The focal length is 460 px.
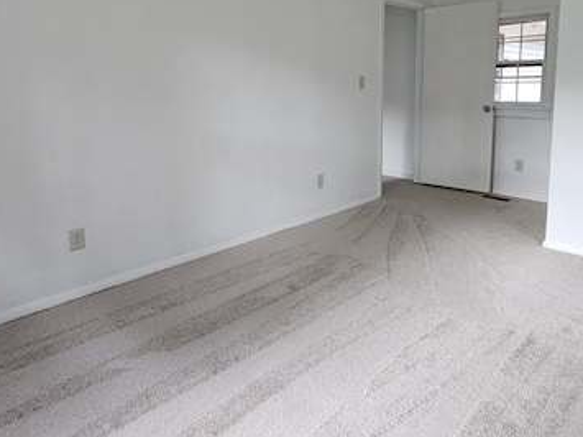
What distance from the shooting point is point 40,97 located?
2275mm

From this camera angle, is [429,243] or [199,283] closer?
[199,283]

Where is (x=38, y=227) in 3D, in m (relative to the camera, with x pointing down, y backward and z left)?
(0.02, -2.43, 1.25)

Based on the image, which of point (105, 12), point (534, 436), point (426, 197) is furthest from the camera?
point (426, 197)

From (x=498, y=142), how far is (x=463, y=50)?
39.3 inches

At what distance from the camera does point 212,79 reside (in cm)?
293

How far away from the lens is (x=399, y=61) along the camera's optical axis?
548 centimetres

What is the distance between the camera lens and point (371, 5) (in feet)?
12.7

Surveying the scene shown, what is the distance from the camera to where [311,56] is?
3494mm

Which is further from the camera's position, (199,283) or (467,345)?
(199,283)

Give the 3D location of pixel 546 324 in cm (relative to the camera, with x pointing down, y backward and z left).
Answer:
(49, -221, -121)

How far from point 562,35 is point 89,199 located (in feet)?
9.86

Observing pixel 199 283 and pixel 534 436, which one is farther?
pixel 199 283

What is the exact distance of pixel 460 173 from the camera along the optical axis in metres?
4.73

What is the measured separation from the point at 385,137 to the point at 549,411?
14.8 feet

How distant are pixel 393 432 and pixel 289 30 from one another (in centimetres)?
271

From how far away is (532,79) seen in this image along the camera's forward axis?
417 centimetres

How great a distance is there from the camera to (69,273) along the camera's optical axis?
260 cm

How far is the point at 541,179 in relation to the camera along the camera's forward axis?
427cm

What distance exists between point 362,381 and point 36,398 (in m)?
1.21

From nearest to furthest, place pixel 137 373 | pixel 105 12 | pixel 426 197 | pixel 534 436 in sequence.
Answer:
pixel 534 436 < pixel 137 373 < pixel 105 12 < pixel 426 197

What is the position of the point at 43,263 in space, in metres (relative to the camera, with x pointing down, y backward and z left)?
(0.20, -2.50, 1.25)

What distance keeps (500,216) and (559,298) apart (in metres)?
1.55
